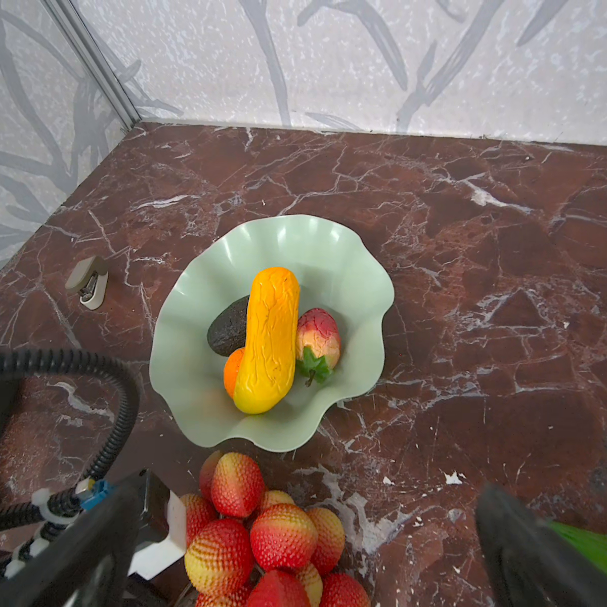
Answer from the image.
In a depth map from this camera where larger values mean farther, would the red fruit @ (284, 532) have a larger value than the dark avocado @ (227, 330)?
Answer:
no
If this photo were converted to a disparity image with closer points shown lighter, which would be lighter, the dark avocado @ (227, 330) or the red fruit @ (284, 532)?
Answer:
the red fruit
If you crop this photo from the bottom edge upward, is the dark avocado @ (227, 330) the last of the two to be cut away, compared with the red fruit @ (284, 532)?
Answer:
yes
